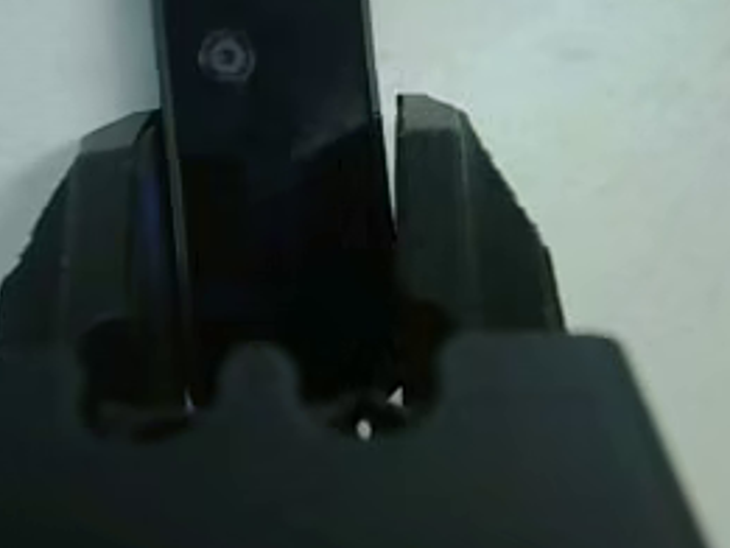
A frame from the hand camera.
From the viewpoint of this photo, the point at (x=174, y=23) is 9.9cm away.
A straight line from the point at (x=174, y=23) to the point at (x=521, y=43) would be 4.8cm long.
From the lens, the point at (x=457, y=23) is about 11.2cm away.
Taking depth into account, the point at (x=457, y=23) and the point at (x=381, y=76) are 1.3cm apart.
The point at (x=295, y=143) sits 10.4cm from the camera.
